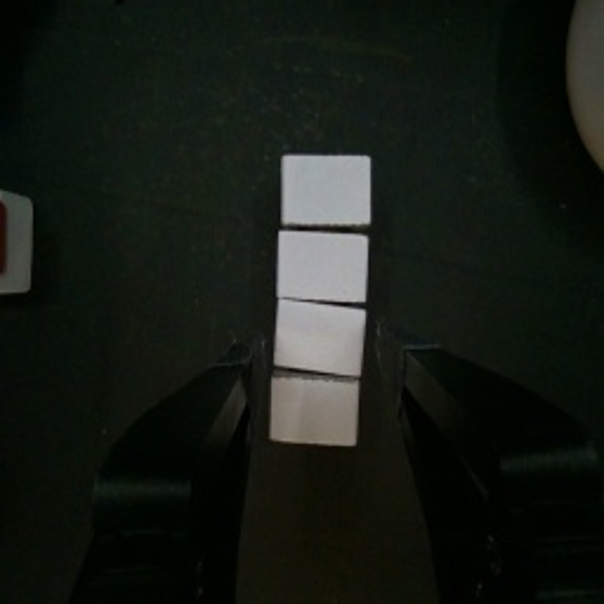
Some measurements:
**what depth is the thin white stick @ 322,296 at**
approx. 15.4cm

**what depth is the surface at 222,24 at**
approx. 18.5cm

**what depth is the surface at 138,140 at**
approx. 18.9cm

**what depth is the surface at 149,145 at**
approx. 18.9cm

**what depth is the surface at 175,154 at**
approx. 18.8cm

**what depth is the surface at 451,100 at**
approx. 18.2cm

